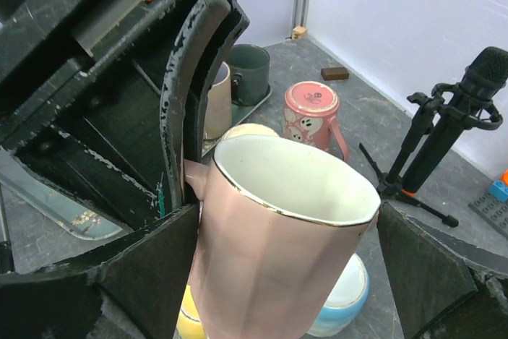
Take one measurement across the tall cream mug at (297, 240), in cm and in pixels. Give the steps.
Actual span ≈ 6.8 cm
Endpoints: (198, 240), (359, 240)
Apparent span = 359 − 198 = 161 px
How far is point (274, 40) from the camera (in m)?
0.882
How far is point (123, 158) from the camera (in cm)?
13.2
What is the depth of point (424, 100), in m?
0.367
